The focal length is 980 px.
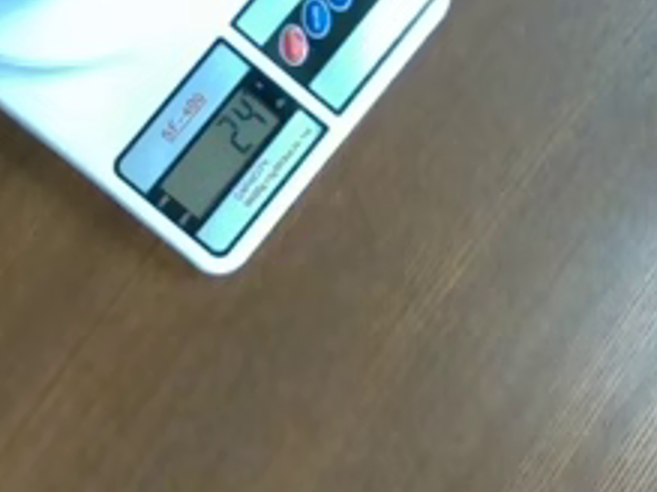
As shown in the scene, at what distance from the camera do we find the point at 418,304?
1.308ft

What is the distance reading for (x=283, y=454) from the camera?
0.379m

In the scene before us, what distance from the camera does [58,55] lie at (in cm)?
35.7

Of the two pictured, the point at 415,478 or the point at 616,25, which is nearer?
the point at 415,478

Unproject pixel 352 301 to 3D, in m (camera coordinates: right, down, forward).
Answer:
(0.008, 0.022, 0.394)

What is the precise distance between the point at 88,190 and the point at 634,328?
0.739ft

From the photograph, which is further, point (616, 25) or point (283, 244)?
point (616, 25)

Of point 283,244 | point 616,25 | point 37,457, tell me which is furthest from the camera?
point 616,25

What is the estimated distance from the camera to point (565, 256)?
1.352 feet

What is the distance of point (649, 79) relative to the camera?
432 mm

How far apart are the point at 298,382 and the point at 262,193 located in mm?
75

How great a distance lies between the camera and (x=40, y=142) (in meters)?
0.385

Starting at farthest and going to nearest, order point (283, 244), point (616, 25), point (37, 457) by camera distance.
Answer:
point (616, 25) → point (283, 244) → point (37, 457)

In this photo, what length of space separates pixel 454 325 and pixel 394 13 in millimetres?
126

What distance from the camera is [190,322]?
0.382 metres

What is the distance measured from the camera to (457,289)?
1.320ft

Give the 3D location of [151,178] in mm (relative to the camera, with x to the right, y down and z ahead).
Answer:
(-68, -26, 369)

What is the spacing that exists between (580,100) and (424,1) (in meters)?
0.077

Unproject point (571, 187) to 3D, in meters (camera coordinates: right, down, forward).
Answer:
(0.096, -0.023, 0.418)

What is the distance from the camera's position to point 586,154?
16.59 inches

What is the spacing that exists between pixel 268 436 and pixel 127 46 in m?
0.159

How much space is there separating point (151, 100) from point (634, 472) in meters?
0.238
